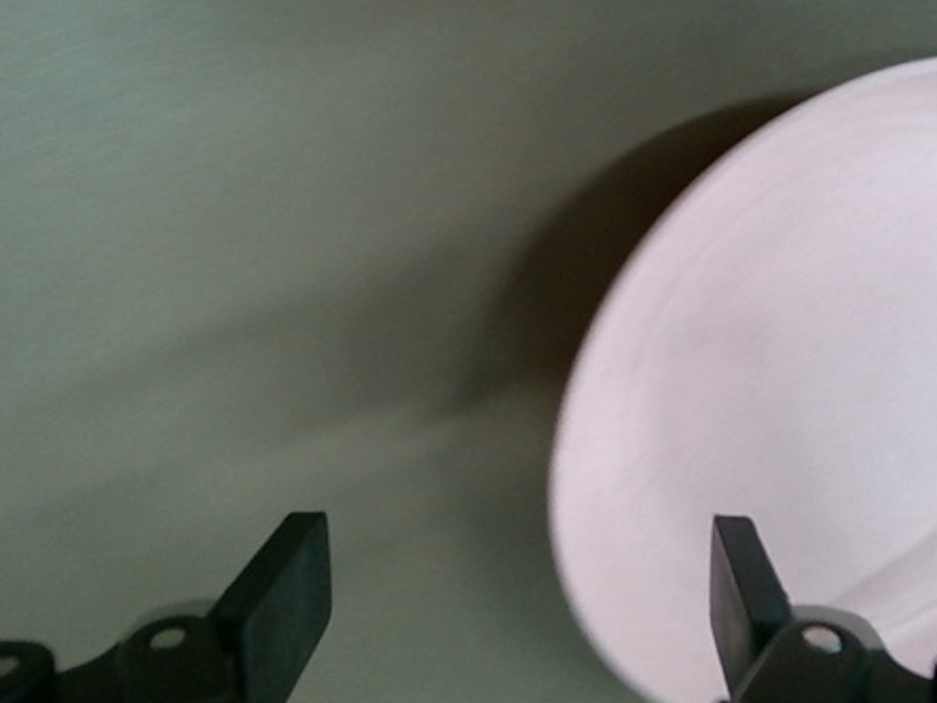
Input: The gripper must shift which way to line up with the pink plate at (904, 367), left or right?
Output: right
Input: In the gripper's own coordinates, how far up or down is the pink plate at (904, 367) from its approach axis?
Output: up: 1.0 inches
